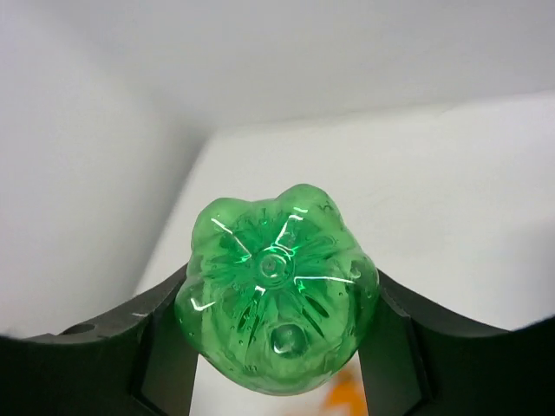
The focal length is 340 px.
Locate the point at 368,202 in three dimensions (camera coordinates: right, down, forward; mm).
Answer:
(159, -15, 621)

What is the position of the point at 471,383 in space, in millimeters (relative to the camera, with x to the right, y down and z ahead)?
(31, 28, 55)

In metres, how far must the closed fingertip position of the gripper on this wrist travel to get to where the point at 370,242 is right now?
0.460

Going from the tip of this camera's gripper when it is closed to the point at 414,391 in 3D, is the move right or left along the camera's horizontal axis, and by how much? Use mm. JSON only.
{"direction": "right", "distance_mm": 31}

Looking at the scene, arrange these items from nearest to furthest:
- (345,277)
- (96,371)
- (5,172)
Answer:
(96,371)
(345,277)
(5,172)

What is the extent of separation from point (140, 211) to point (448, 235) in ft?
2.389

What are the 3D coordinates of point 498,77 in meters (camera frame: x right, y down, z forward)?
(0.355, -0.218, 0.554)

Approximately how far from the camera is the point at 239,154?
88.5 cm

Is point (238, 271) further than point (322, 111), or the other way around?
point (322, 111)

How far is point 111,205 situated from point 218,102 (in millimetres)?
368

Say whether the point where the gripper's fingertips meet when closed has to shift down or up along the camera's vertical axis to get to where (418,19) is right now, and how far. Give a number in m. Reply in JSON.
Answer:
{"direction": "up", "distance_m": 0.312}

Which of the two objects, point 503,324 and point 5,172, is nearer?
point 503,324

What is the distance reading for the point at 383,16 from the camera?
52.0 centimetres

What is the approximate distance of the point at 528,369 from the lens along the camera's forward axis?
0.144 ft

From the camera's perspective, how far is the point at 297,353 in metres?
0.088

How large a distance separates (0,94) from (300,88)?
57.9 cm

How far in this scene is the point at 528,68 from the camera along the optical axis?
52.4 cm

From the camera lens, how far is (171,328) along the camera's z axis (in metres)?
0.096

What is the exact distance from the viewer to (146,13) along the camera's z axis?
0.662 m

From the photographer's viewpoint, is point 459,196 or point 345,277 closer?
point 345,277

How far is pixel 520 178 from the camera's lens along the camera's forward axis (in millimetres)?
508

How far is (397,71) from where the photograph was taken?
1.995 ft

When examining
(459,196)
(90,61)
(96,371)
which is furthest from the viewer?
(90,61)

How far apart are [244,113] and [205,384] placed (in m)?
0.621

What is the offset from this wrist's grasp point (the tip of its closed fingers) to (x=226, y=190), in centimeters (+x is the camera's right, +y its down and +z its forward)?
(-13.4, -7.3, 69.4)

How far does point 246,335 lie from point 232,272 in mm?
18

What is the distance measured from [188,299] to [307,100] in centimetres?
71.4
